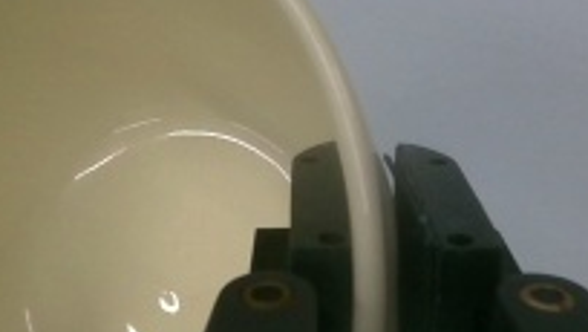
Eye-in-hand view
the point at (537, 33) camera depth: 18.2 cm.
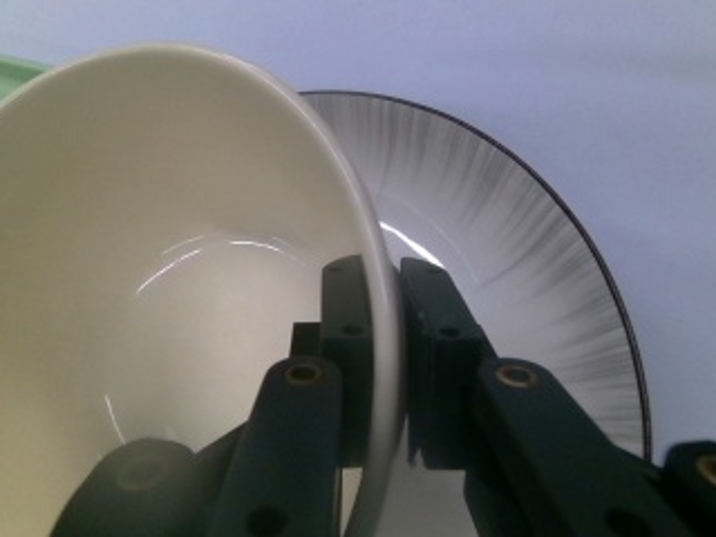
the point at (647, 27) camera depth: 17.7 cm.
